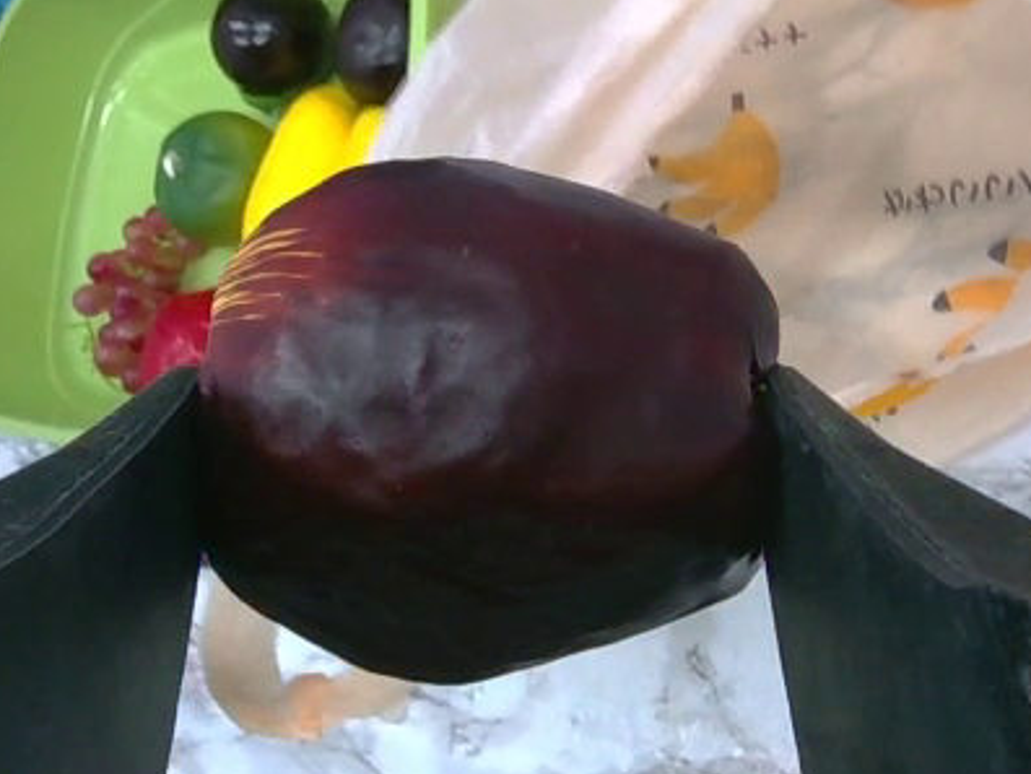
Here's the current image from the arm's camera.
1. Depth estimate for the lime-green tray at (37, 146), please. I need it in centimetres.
I'd estimate 64.8 centimetres.
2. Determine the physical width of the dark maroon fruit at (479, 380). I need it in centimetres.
Around 7.0 centimetres, I'd say.
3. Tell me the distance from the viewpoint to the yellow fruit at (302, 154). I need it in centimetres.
49.7 centimetres.
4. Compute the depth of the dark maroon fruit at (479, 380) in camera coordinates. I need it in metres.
Maybe 0.114 metres.
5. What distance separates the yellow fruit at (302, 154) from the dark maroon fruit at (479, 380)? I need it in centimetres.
approx 40.3 centimetres
